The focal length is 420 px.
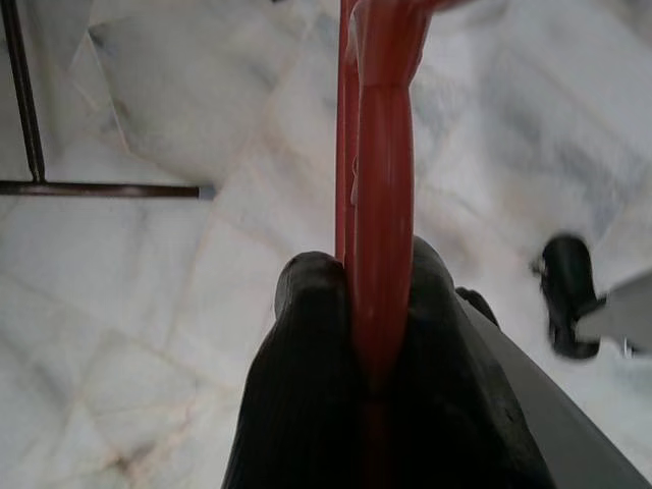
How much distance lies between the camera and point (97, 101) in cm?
70.1

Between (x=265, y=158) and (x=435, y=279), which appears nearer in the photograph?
(x=435, y=279)

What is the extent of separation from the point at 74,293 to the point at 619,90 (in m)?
0.952

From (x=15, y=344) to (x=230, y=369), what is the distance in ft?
1.393

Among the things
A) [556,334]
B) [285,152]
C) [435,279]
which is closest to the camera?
[435,279]

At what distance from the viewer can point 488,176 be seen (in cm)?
63.9

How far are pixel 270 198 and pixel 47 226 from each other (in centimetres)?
42.7

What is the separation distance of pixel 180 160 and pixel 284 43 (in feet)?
0.825

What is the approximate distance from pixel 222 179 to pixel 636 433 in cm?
77.4

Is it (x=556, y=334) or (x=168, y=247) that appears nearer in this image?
(x=556, y=334)

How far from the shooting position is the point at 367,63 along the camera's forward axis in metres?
0.060

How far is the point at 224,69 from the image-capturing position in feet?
2.199

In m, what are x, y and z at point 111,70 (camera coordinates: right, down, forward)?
(-0.365, -0.283, 0.695)

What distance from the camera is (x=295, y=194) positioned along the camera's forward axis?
671 millimetres

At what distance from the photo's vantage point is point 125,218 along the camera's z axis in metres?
0.714

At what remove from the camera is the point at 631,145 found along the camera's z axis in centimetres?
62.2

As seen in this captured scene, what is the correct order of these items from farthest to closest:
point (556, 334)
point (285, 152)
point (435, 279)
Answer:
point (285, 152) → point (556, 334) → point (435, 279)

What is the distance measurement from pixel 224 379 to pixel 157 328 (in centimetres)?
14.6

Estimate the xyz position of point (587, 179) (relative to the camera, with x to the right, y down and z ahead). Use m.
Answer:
(0.387, -0.092, 0.629)

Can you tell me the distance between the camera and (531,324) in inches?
25.65

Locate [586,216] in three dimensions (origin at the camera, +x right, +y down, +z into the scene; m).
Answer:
(0.388, -0.037, 0.633)

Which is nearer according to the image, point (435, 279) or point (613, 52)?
point (435, 279)

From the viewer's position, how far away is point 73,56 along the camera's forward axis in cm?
70.2
